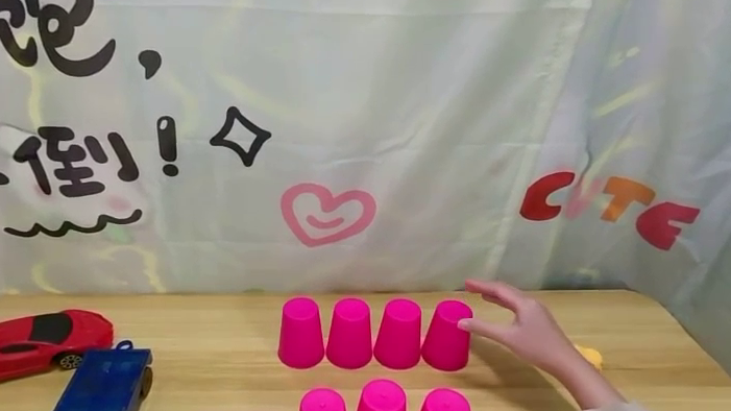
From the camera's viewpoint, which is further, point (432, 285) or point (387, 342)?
point (432, 285)

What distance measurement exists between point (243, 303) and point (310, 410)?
0.280 metres

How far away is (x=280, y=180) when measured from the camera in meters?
0.603

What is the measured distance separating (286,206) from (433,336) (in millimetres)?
258

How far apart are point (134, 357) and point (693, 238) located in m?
0.724

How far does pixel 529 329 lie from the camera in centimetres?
52.7

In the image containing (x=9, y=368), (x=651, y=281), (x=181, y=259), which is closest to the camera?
(x=9, y=368)

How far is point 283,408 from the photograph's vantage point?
550 millimetres

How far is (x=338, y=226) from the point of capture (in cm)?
65.0

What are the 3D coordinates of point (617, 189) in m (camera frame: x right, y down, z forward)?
(0.343, -0.023, 0.704)

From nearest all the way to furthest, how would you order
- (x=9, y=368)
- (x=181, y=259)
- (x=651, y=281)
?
(x=9, y=368)
(x=181, y=259)
(x=651, y=281)

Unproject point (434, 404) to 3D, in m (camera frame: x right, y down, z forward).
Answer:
(0.066, 0.213, 0.473)

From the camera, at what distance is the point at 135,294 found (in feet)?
2.291

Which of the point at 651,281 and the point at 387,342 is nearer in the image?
the point at 387,342

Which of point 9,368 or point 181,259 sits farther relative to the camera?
point 181,259

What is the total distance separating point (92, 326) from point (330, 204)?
0.360m

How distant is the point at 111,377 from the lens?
519mm

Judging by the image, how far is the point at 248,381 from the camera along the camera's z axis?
0.576 m

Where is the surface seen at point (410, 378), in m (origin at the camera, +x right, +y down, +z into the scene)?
(0.055, 0.238, 0.604)

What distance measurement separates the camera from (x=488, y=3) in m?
0.514

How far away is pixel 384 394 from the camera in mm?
472

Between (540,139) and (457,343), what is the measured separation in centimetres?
29.6

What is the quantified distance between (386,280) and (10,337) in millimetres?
497
